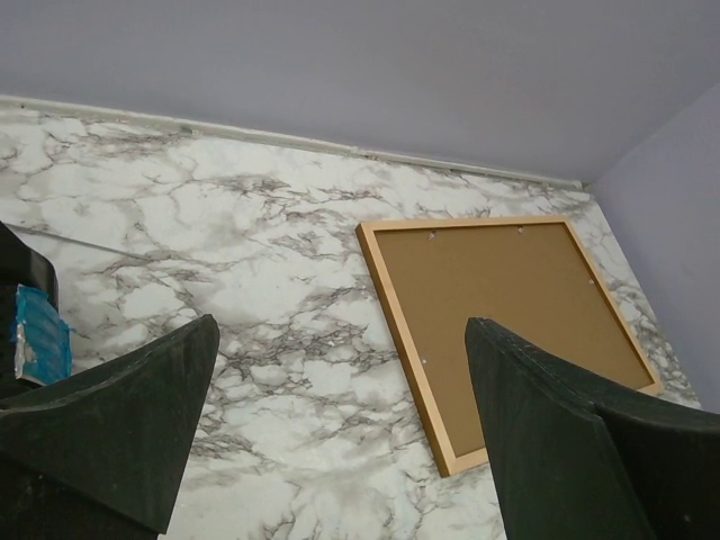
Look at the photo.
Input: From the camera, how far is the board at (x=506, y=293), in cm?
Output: 66.2 cm
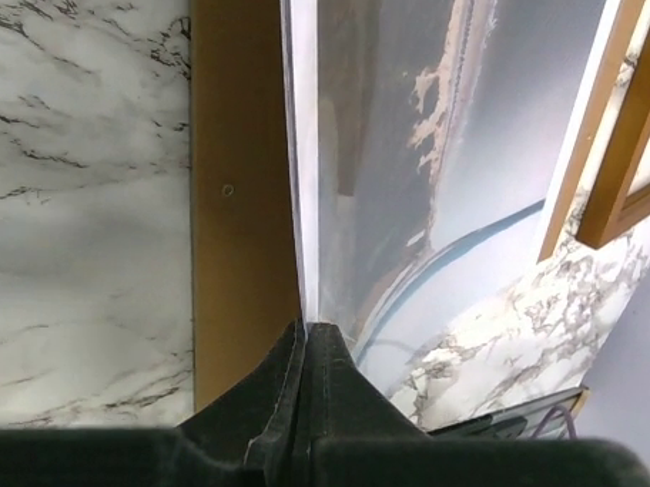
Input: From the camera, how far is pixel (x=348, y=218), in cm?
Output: 24.4 cm
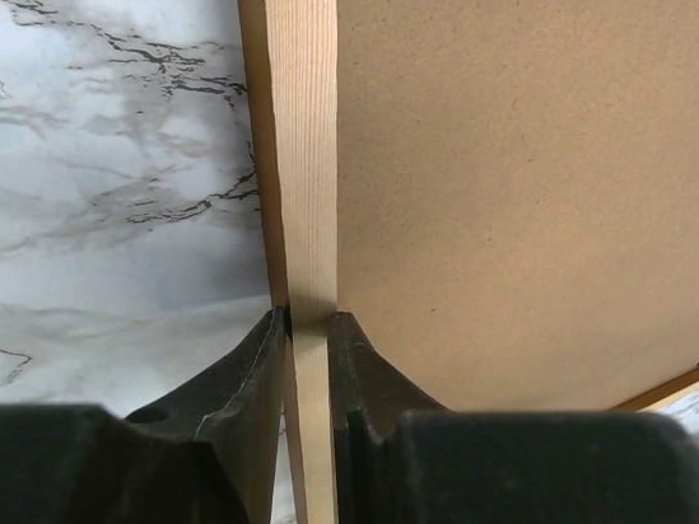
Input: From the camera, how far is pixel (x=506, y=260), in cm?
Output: 18.5 cm
